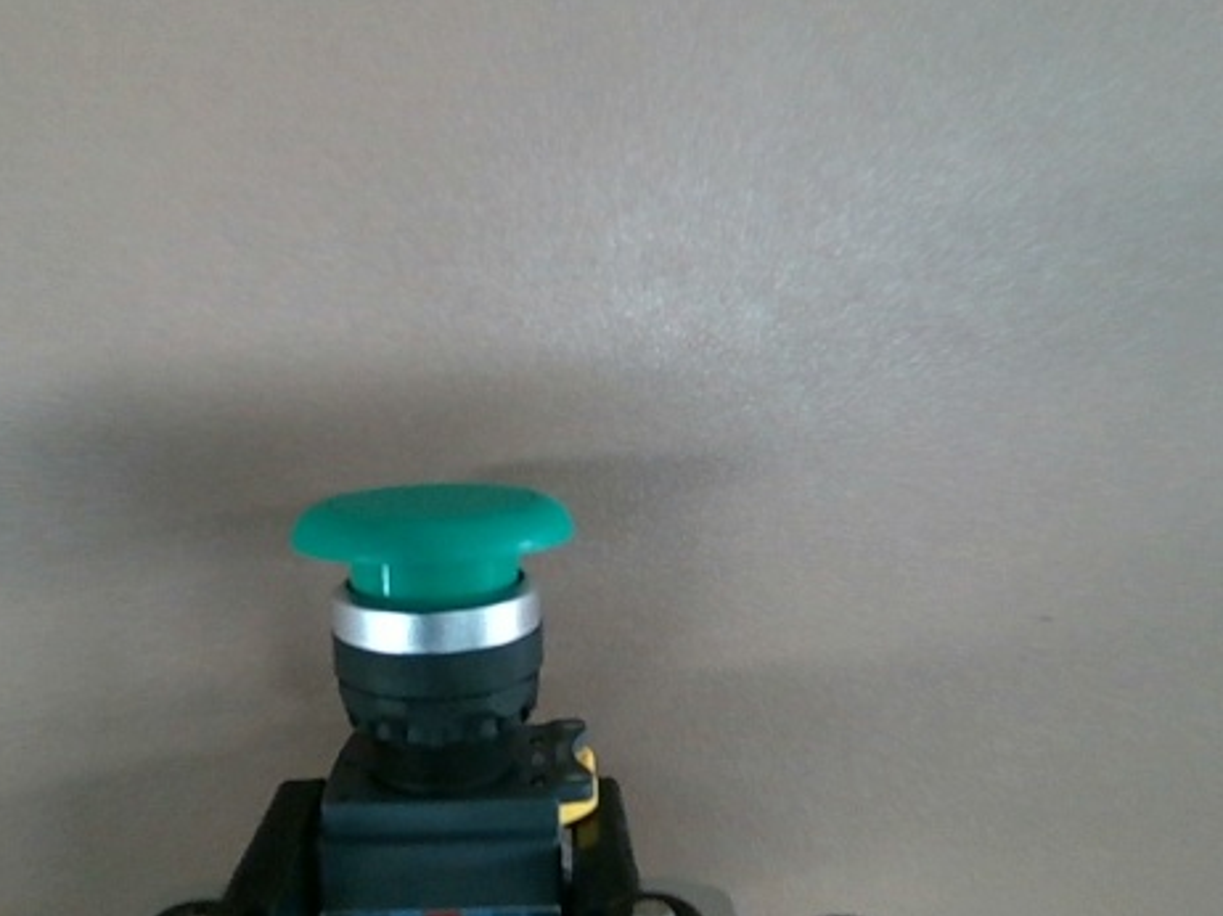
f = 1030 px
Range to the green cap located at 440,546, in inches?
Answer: 5 inches
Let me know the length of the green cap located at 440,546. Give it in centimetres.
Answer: 4 centimetres
